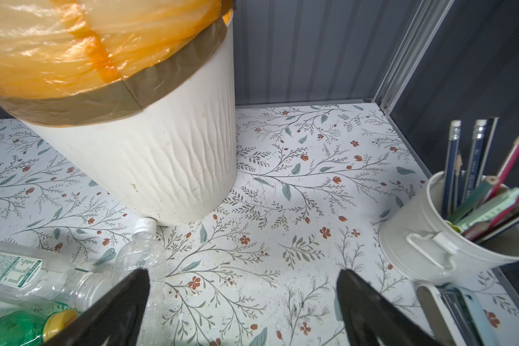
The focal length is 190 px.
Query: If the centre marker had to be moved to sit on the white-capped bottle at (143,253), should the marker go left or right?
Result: left
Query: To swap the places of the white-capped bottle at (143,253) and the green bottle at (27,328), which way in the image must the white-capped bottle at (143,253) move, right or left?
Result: left
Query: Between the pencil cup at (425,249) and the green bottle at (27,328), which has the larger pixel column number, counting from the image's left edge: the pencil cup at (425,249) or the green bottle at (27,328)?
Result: the pencil cup
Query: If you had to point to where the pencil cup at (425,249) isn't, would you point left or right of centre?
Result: left
